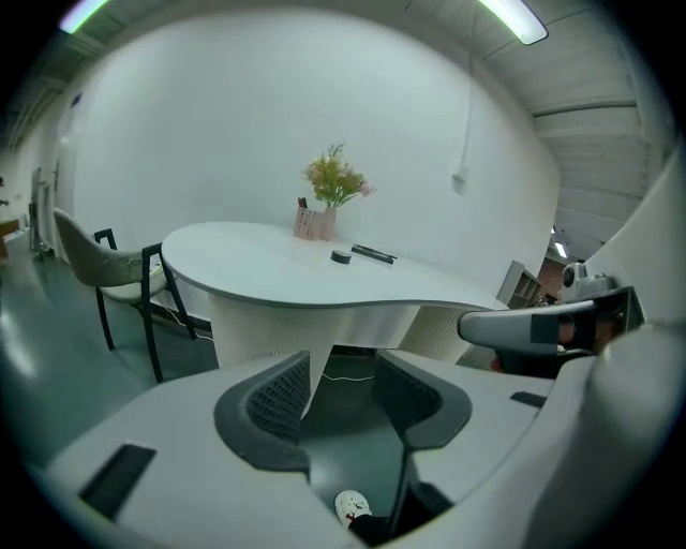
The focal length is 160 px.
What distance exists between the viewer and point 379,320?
41.76 inches

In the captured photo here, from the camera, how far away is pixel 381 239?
0.863 meters

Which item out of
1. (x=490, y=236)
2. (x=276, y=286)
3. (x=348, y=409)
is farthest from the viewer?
(x=490, y=236)

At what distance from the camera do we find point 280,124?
0.590 m

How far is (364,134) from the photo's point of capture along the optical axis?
0.667 metres

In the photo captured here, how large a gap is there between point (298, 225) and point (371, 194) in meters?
0.454

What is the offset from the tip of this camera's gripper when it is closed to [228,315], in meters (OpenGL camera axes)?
(-0.232, -0.035, -0.167)

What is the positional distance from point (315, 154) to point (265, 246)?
23.22 inches

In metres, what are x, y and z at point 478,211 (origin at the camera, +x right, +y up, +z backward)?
(0.967, 0.423, -0.915)

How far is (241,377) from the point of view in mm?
62

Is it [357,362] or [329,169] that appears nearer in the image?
[329,169]

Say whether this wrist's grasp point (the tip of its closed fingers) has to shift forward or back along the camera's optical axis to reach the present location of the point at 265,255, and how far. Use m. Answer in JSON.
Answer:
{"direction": "forward", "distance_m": 0.187}

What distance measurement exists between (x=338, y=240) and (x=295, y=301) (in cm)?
57.3

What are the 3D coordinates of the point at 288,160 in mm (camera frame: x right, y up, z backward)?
(-251, 525, -659)

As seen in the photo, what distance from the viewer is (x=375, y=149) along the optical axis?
70.1 centimetres

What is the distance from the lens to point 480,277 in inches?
43.94

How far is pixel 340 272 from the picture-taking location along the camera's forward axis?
32.7cm

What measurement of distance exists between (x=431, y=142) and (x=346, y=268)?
960 millimetres

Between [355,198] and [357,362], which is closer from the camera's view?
[355,198]

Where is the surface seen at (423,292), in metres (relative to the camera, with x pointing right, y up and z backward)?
(0.199, -0.051, -0.369)

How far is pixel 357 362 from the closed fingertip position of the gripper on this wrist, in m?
1.117

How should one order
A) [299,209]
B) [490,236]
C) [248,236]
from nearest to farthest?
[248,236]
[299,209]
[490,236]

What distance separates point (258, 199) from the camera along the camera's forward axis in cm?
69.7

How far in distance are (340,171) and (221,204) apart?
1.998 ft

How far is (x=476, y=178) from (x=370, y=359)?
149.6cm

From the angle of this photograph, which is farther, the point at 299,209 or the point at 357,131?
the point at 357,131

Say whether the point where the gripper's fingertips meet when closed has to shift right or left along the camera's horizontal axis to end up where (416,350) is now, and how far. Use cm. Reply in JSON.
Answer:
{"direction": "right", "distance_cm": 34.9}
